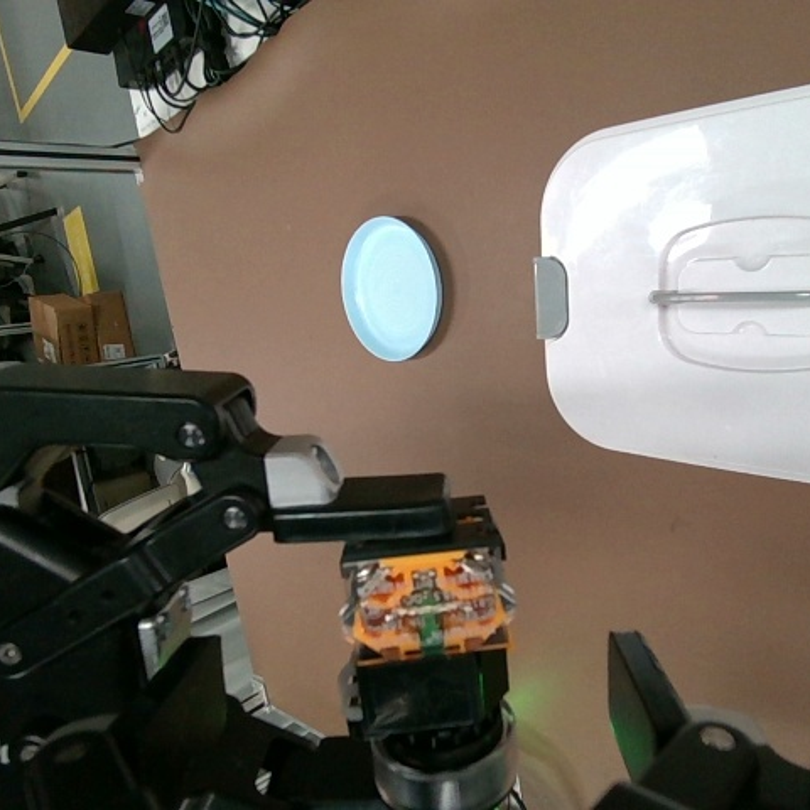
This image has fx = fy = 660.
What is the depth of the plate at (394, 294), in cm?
82.3
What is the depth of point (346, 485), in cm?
16.3
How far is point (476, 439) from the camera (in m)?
0.80
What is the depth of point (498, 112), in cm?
68.0
